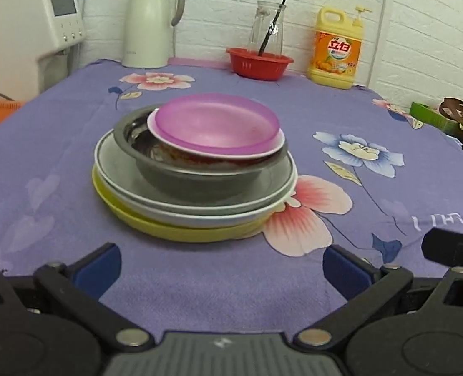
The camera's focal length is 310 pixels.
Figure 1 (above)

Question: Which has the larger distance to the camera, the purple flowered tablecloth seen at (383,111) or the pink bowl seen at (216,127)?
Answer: The purple flowered tablecloth

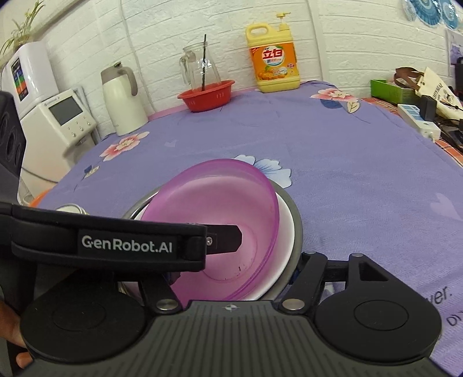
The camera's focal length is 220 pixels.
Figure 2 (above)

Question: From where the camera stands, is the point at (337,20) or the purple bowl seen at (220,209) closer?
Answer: The purple bowl seen at (220,209)

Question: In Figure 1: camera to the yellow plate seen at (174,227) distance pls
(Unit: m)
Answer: Roughly 0.205 m

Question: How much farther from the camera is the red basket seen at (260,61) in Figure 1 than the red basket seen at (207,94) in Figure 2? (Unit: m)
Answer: 0.150 m

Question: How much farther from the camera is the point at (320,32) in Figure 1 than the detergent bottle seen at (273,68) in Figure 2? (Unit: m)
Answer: 0.187 m

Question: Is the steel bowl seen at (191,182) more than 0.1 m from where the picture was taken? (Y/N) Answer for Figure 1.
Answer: Y

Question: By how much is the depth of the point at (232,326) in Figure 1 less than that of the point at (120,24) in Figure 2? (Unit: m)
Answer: 0.377 m

